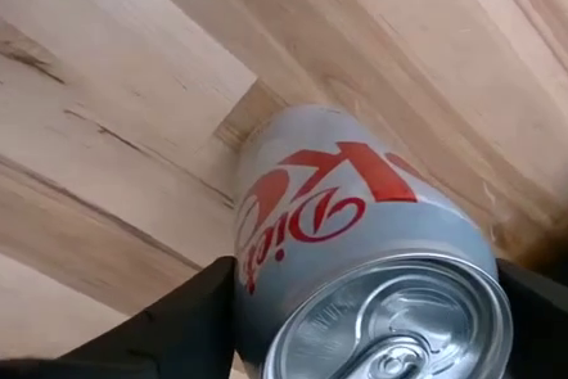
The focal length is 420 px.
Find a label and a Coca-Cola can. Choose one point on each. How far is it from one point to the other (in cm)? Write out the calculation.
Label: at (310, 201), depth ~ 9.1 cm
Coca-Cola can: at (373, 319), depth ~ 8.2 cm
Gap across the image ~ 2.7 cm
Depth gap = 9.1 - 8.2 = 0.9 cm
Straight-line distance = sqrt(gap across the image**2 + depth gap**2) = sqrt(2.7**2 + 0.9**2) = 2.8 cm
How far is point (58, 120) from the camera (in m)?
0.165
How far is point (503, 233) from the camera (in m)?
0.233
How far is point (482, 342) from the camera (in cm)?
9.0
